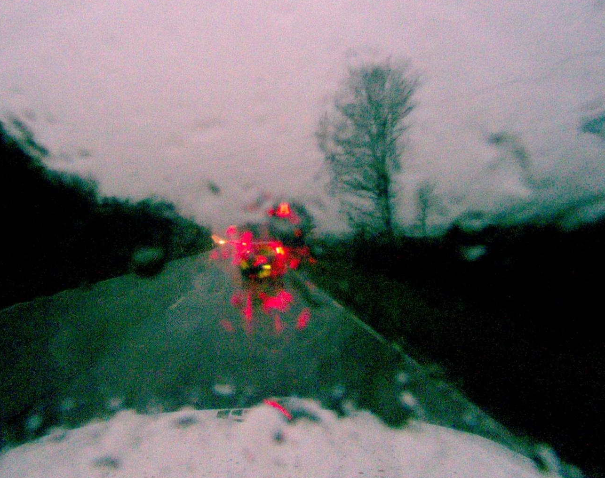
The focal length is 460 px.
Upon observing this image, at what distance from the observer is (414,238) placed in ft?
74.8

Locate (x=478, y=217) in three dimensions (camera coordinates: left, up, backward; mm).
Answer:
(-5853, 722, -16253)

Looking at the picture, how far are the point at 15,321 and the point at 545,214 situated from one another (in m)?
12.3

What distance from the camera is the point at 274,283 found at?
16650 mm

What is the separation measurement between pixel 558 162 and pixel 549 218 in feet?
4.49

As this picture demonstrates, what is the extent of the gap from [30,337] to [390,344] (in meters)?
5.64

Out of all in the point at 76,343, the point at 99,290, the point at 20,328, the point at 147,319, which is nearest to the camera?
the point at 76,343

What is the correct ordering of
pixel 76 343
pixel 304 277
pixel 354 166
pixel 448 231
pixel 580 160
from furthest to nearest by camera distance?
pixel 354 166, pixel 304 277, pixel 448 231, pixel 580 160, pixel 76 343

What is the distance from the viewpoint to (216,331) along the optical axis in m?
7.28

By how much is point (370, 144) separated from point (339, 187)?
22.3ft

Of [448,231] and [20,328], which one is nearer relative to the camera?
[20,328]

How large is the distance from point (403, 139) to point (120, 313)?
34.3 meters

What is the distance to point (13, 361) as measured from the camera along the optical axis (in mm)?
5629

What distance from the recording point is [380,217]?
35.6 meters

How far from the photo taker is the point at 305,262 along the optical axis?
27.7 meters

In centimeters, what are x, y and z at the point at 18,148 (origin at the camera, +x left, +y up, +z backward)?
(1308, 410, -1958)

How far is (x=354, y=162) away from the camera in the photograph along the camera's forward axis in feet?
116

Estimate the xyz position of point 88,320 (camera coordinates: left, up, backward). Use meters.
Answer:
(4.09, -1.54, -8.33)

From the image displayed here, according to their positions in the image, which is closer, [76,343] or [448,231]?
[76,343]

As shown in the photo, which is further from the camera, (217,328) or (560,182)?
(560,182)

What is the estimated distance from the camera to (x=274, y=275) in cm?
1671

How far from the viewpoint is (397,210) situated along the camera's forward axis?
34.9m

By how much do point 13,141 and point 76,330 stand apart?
1904 cm
